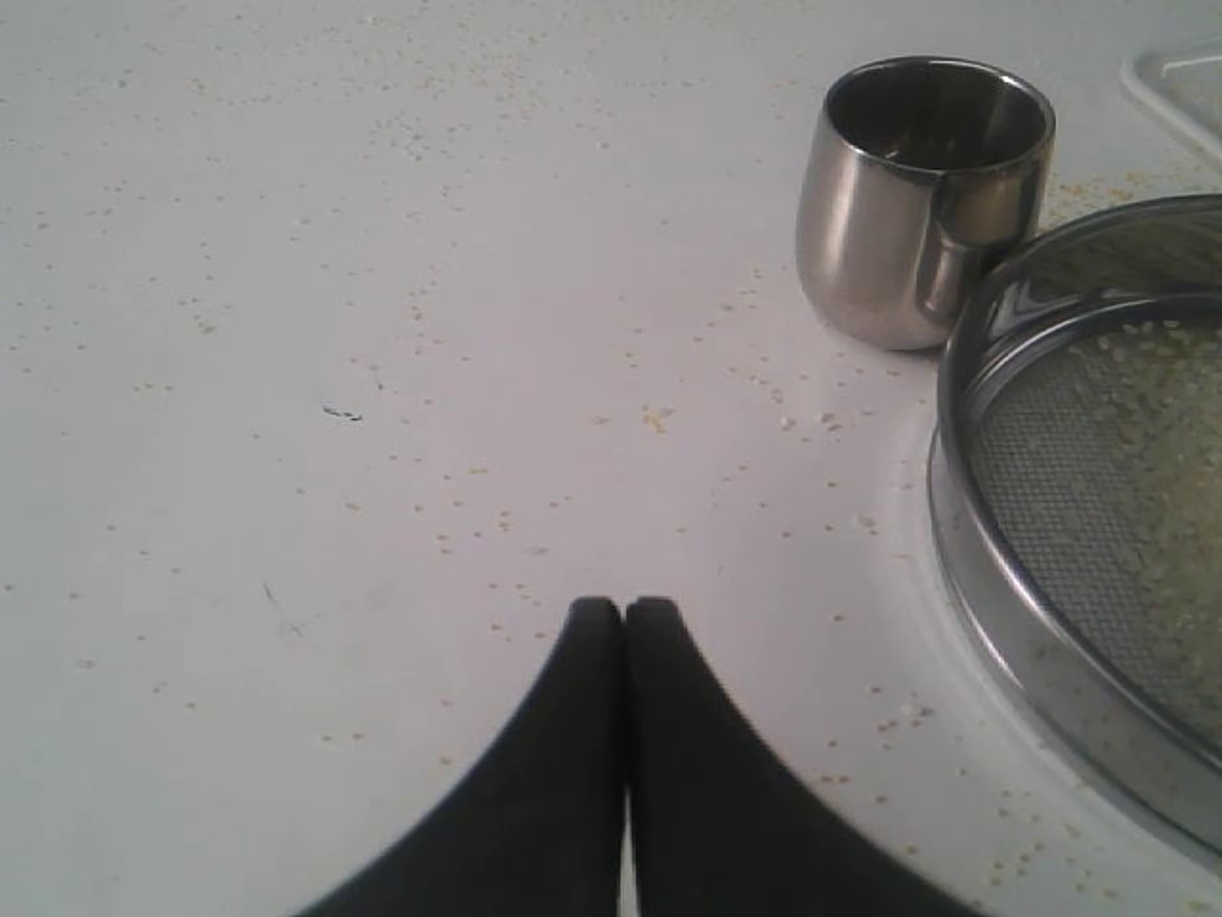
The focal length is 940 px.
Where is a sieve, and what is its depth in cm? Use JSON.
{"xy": [1075, 459], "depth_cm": 29.1}
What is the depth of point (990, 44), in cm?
47.7
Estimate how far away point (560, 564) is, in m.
0.28
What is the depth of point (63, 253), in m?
0.40
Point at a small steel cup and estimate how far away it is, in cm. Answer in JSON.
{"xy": [930, 151], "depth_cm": 32.3}
